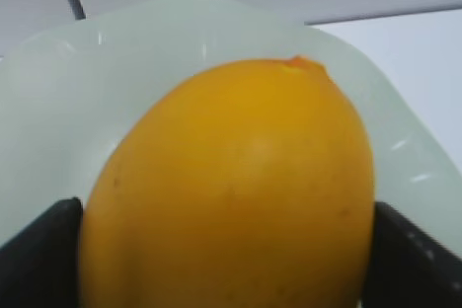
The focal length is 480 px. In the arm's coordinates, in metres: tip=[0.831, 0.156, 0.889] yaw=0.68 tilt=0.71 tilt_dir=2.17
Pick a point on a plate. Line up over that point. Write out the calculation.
Plate: at (30, 143)
Spot straight below the gripper: (218, 234)
Error right in the picture ≈ -0.064 m
Error up in the picture ≈ 0.035 m
Picture right, in the arm's axes = (cos(yaw), sin(yaw)) = (cos(0.68), sin(0.68)) = (0.778, 0.629)
Picture up, in the arm's axes = (-sin(yaw), cos(yaw)) = (-0.629, 0.778)
Move = error right · picture right + error up · picture up = -0.064 · (0.778, 0.629) + 0.035 · (-0.629, 0.778) = (-0.072, -0.013) m
New position = tip + move = (0.831, 0.156) + (-0.072, -0.013) = (0.759, 0.143) m
Distance to move = √((-0.072)² + (-0.013)²) = 0.073 m
Lined up to begin with (within 0.02 m)? 0.073 ≥ 0.02, so no
